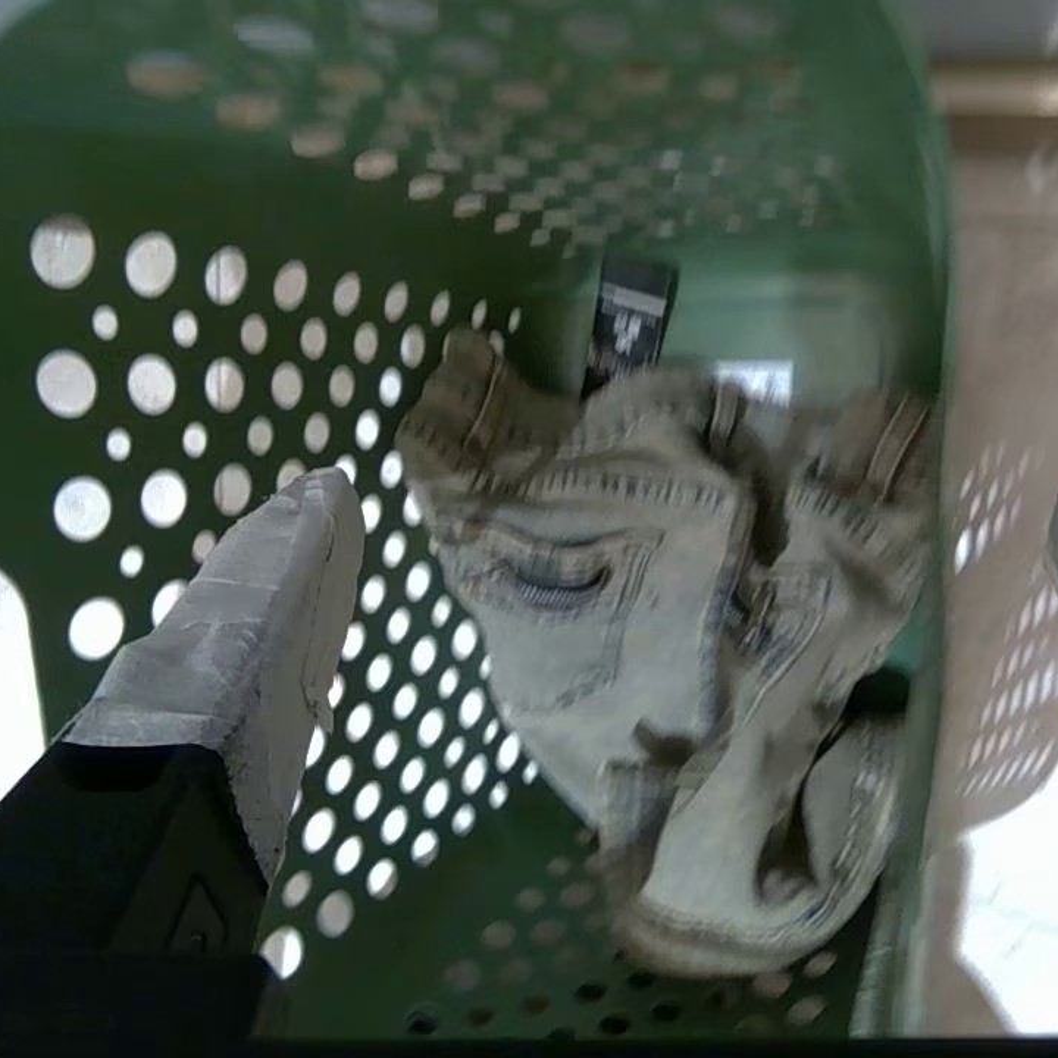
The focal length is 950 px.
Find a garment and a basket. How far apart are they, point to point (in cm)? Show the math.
Garment: pixel (681, 523), depth ~ 44.7 cm
Basket: pixel (263, 185), depth ~ 33.2 cm
Gap across the image ~ 19.4 cm
Depth gap = 44.7 - 33.2 = 11.5 cm
Straight-line distance = sqrt(gap across the image**2 + depth gap**2) = sqrt(19.4**2 + 11.5**2) = 22.6 cm
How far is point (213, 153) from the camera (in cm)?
30.8
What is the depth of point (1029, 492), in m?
0.45
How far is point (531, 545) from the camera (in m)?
0.44
